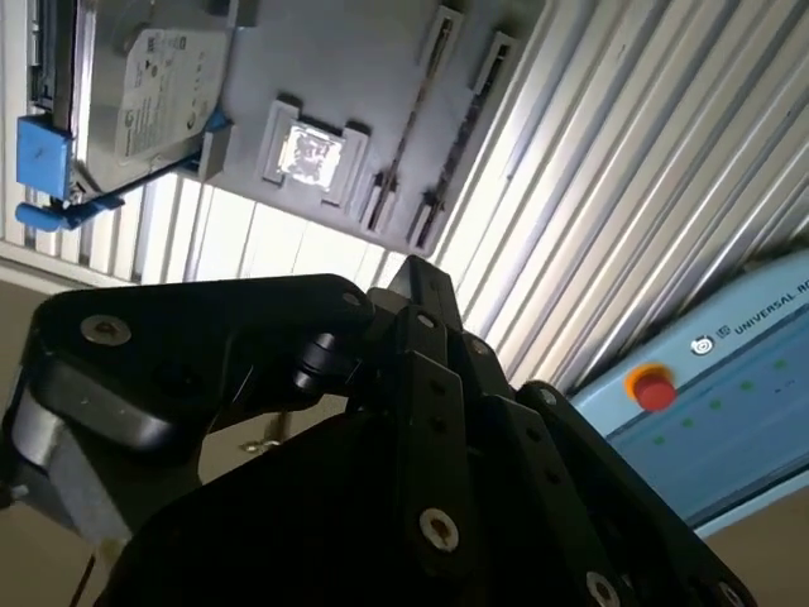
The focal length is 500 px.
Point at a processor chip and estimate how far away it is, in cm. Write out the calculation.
Location: (312, 151)
Edges: (283, 146), (337, 165)
Size in pixels = √((337 − 283)² + (165 − 146)²) = 57 px
Physical size ≈ 3.7 cm
Distance from the camera = focal length × physical size ÷ size in pixels = 500 × 3.7 ÷ 57 = 32.5 cm
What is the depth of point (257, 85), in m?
0.316
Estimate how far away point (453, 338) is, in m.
0.124
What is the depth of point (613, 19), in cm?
30.7
